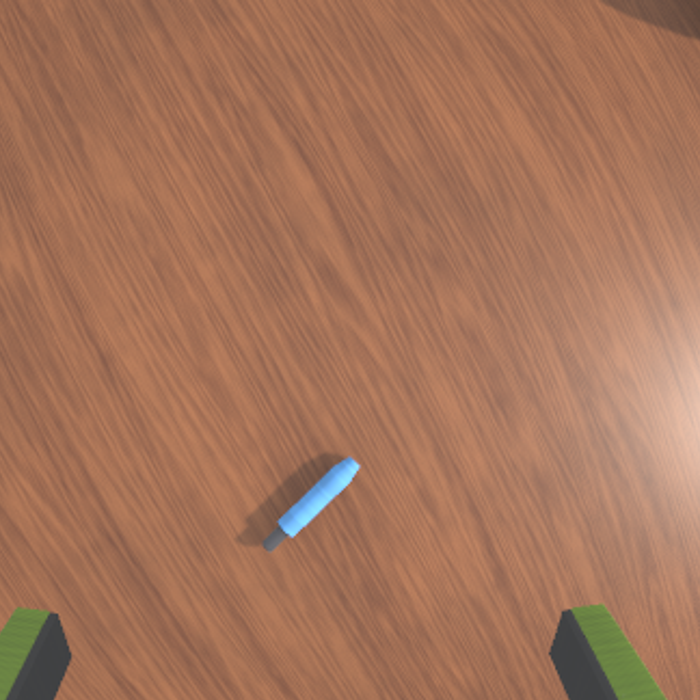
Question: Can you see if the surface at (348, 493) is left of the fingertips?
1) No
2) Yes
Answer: 1)

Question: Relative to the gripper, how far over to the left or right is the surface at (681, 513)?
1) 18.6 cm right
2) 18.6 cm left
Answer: 1)

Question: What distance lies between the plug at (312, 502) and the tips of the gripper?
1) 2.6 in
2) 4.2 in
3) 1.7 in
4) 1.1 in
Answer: 2)

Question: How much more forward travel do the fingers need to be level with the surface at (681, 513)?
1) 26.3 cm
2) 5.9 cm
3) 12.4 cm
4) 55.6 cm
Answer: 3)

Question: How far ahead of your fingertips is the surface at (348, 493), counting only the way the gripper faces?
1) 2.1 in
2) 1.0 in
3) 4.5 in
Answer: 3)

